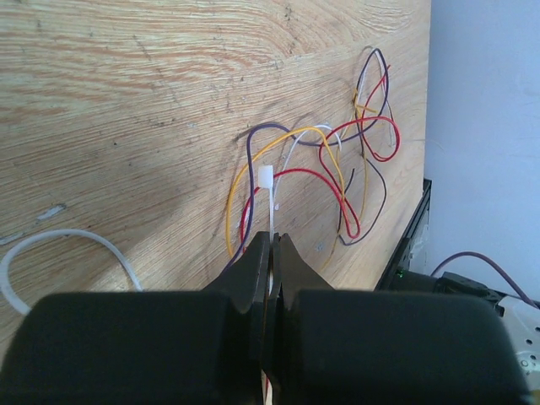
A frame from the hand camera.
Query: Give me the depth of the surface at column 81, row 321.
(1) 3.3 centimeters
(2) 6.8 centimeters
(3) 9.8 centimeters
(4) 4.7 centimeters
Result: 1
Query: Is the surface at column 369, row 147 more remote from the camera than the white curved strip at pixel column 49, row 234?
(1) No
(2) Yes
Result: 2
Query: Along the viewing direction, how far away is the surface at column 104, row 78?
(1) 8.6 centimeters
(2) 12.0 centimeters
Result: 2
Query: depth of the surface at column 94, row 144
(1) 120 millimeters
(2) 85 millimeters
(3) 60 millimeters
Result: 1
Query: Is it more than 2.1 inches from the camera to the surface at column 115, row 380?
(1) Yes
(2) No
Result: 2
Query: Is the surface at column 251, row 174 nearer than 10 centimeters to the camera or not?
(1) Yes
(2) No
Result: 2
